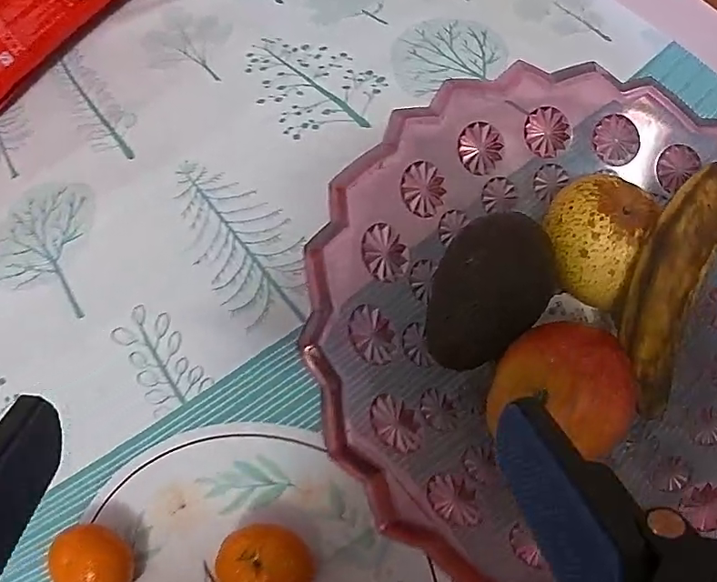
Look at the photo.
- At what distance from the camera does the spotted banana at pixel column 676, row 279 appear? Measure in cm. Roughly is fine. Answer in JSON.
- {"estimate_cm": 22}
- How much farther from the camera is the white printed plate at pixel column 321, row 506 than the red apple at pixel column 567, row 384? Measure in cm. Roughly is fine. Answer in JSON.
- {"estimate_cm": 4}
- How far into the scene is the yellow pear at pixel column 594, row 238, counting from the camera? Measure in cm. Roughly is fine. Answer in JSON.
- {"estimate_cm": 25}
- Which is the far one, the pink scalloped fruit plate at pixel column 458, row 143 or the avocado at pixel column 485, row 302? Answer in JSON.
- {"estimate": "pink scalloped fruit plate"}
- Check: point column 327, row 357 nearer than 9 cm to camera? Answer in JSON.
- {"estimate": false}
